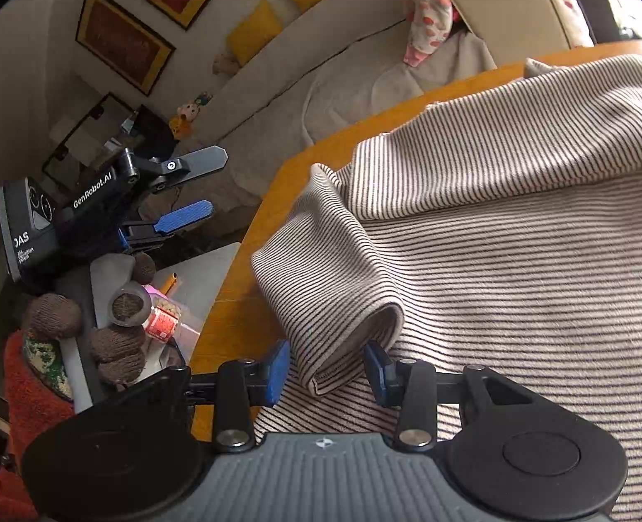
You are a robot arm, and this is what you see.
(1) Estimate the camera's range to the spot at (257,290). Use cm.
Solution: The camera is 33.6 cm from the spot at (257,290).
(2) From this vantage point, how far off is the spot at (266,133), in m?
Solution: Estimated at 1.183 m.
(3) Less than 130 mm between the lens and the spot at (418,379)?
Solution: yes
